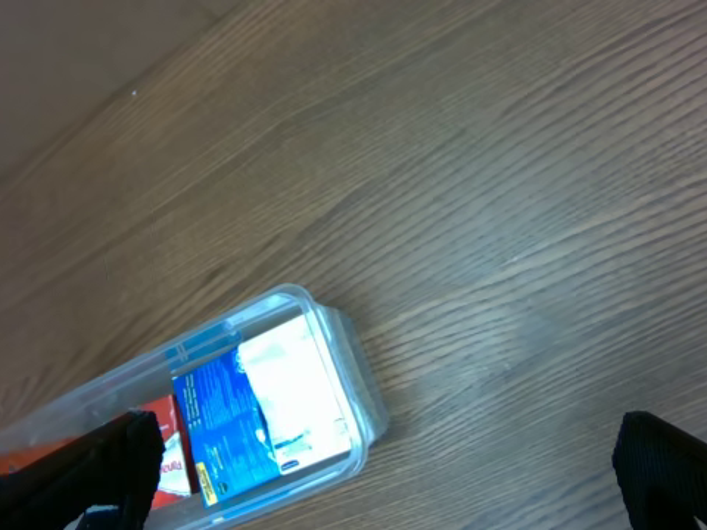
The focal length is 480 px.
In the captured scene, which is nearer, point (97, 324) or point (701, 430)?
point (701, 430)

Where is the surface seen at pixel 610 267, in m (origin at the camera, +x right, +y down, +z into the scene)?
(0.192, 0.002, 0.344)

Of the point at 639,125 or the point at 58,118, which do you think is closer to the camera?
the point at 639,125

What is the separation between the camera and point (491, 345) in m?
0.368

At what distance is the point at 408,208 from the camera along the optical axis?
1.343 ft

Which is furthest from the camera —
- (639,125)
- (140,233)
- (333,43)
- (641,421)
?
(140,233)

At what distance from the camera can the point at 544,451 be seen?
0.344 metres

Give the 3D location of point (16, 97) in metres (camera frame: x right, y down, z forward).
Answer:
(-0.362, -0.181, 0.532)

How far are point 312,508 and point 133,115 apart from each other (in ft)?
1.479

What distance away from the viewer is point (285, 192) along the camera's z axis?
0.458 m

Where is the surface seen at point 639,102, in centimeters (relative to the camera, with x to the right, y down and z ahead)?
(22.0, -12.5, 35.1)

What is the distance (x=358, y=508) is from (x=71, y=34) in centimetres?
52.4

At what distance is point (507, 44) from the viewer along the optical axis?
0.397m

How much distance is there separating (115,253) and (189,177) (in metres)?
0.118

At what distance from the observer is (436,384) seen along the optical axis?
0.380 m

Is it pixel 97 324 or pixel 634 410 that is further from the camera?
pixel 97 324

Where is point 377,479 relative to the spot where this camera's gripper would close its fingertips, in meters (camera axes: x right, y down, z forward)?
(0.015, 0.139, 0.292)

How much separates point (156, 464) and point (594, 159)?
36.6 centimetres

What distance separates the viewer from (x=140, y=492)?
3.59 inches

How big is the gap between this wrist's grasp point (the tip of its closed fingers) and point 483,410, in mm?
296

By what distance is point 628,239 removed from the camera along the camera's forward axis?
34.2 cm

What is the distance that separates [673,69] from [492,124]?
13.9cm

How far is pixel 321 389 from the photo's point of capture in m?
0.368

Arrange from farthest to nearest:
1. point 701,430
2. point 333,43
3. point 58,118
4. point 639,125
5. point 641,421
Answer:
point 58,118
point 333,43
point 639,125
point 701,430
point 641,421

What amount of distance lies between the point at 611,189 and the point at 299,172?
0.883ft

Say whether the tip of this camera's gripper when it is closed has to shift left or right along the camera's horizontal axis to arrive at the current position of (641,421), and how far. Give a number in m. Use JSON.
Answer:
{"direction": "right", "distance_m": 0.047}

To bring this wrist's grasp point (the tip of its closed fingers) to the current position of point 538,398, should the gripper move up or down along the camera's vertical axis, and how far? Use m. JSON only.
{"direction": "down", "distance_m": 0.066}
